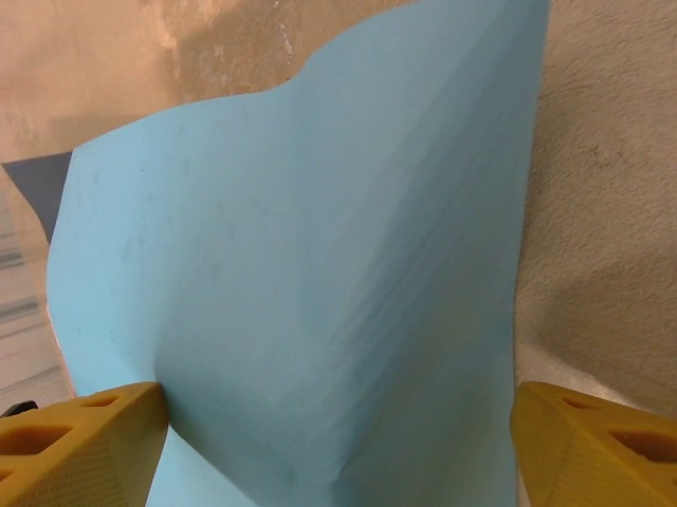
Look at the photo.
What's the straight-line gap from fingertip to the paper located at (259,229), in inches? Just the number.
1.7
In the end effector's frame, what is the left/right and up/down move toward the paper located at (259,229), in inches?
0.7 to the left, 1.5 up
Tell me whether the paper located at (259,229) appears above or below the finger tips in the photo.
above
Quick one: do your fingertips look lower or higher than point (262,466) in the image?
higher
